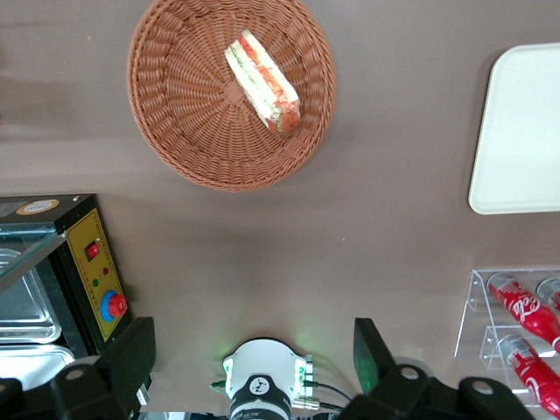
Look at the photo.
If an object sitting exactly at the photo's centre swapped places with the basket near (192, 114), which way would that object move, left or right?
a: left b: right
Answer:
a: left
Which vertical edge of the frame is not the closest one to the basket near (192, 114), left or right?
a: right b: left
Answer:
a: right
